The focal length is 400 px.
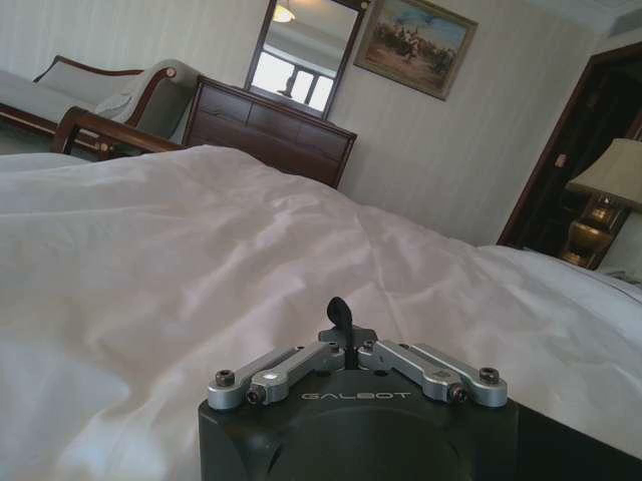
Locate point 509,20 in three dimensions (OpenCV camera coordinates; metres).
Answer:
(1.449, -1.757, 3.060)

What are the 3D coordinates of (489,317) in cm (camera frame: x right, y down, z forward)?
(25.4, 10.9, 60.5)

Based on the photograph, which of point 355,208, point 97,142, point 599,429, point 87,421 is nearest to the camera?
point 87,421

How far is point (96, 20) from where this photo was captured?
2.976 m

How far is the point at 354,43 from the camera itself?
3.060 meters

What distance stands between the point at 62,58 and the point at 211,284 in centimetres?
351.7

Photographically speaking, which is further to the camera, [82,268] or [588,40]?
[588,40]

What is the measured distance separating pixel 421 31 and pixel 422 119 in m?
0.658

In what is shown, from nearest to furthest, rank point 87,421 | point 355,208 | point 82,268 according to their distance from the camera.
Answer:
point 87,421 < point 82,268 < point 355,208

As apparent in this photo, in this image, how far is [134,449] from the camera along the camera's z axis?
186mm

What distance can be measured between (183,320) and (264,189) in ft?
2.238

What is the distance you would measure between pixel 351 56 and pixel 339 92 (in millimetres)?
281

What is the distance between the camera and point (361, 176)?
11.050ft

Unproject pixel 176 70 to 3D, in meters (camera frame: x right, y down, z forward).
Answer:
(-0.898, -1.075, 2.413)

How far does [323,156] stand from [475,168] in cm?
141.0

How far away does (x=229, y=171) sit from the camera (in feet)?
3.373

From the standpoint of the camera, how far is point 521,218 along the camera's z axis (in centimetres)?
335.2

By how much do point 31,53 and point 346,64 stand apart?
242.2 cm

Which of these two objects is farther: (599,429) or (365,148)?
(365,148)

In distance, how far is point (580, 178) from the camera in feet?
7.090

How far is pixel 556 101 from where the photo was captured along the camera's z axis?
324.3 cm

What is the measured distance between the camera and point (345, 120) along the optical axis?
3238 mm

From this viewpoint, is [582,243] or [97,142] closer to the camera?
[582,243]
